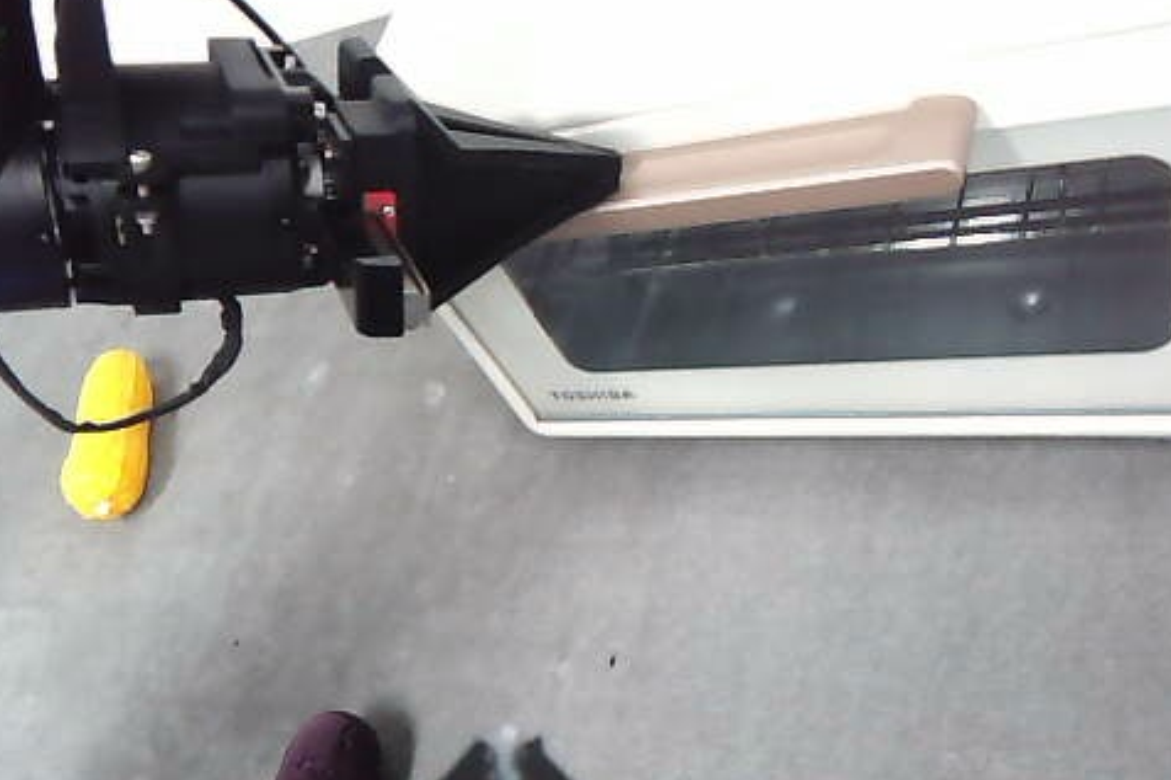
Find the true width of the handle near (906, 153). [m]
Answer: Just about 0.025 meters.
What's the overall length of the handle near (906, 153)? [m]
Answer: I'd put the handle near (906, 153) at 0.099 meters.
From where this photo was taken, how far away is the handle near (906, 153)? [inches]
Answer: Roughly 11.6 inches from the viewpoint.
